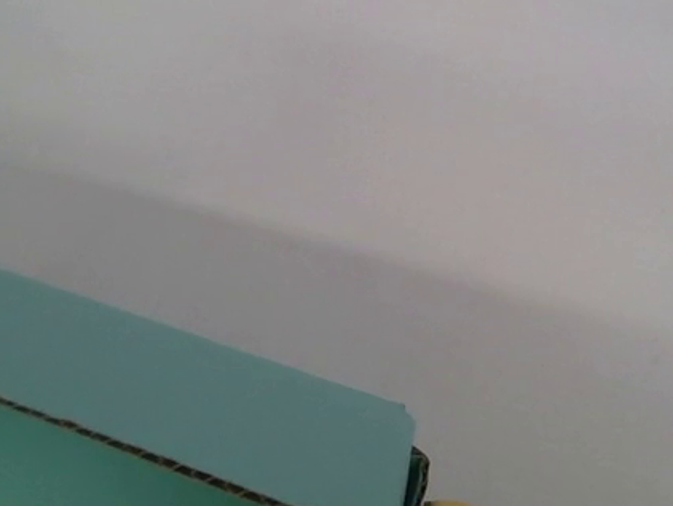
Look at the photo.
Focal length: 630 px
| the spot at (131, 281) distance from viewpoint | 236 mm |
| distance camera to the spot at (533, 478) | 191 mm |
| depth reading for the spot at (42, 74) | 287 mm |
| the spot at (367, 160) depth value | 253 mm |
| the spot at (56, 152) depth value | 266 mm |
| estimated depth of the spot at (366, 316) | 222 mm |
